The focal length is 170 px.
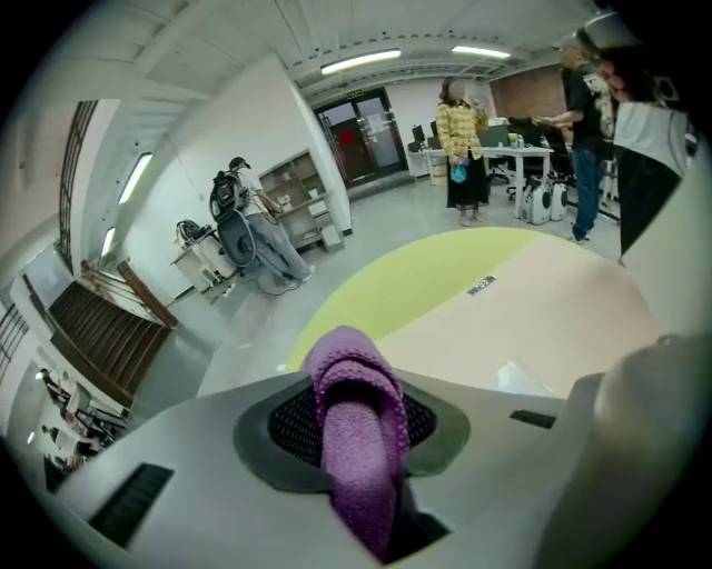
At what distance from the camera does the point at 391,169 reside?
13.129 feet

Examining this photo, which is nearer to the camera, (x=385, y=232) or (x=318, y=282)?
(x=318, y=282)

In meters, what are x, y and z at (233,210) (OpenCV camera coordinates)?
(-0.990, -0.618, 1.155)

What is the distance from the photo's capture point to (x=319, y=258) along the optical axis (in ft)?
7.267

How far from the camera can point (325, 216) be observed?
6.286 feet

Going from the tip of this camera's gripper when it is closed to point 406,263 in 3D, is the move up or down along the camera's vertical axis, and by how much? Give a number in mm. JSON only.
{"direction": "up", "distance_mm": 96}

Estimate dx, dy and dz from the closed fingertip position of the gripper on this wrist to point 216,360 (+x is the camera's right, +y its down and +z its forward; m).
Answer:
(-1.018, 0.515, 0.871)

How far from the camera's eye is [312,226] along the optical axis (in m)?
2.282

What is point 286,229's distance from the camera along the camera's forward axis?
233.6 centimetres

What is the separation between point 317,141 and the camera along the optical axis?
1.779m

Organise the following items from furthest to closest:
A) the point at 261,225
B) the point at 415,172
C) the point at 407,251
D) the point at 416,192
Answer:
the point at 415,172 → the point at 416,192 → the point at 261,225 → the point at 407,251

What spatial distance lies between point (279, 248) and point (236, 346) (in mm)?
1003

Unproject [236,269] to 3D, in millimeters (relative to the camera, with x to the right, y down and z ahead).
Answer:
(-1830, -239, 2341)

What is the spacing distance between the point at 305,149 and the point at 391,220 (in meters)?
1.505

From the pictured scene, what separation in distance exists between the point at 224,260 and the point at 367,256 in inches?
82.07

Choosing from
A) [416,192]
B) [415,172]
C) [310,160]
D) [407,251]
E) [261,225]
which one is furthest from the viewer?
[415,172]

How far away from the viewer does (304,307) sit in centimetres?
155.1

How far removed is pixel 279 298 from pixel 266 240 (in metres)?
0.667

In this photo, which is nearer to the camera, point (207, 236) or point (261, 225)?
point (261, 225)

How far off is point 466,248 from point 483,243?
1.52 inches

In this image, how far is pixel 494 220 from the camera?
1470 millimetres

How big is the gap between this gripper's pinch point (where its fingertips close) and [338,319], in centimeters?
18.6

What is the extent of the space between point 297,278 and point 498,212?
100.36 inches

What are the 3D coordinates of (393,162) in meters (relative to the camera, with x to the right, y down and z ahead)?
(1.111, -3.303, 3.876)

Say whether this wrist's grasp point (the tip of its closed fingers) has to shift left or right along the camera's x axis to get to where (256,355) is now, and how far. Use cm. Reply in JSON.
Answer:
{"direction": "left", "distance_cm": 83.4}

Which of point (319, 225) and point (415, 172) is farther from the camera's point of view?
point (415, 172)

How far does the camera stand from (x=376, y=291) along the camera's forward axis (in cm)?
31.7
